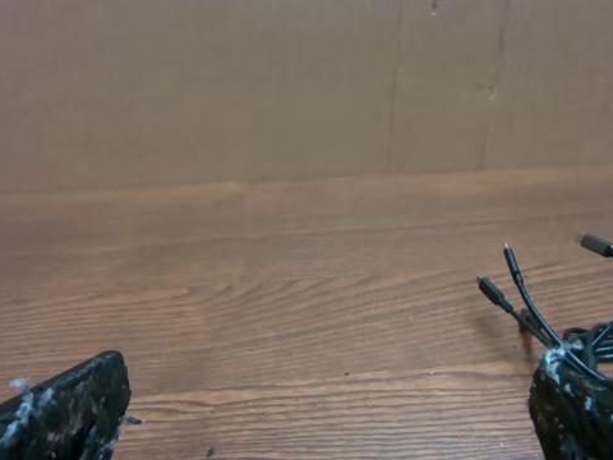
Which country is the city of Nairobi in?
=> Nairobi is in Kenya.
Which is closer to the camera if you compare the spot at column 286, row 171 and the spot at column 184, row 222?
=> The spot at column 184, row 222
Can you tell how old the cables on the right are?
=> No, the photo doesn't show how old the cables are.
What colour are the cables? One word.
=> Black
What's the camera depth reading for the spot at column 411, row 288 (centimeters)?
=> 38.2 centimetres
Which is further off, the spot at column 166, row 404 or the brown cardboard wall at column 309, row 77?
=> The brown cardboard wall at column 309, row 77
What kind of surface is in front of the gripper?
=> It's a flat brown surface with a wood-grain pattern.
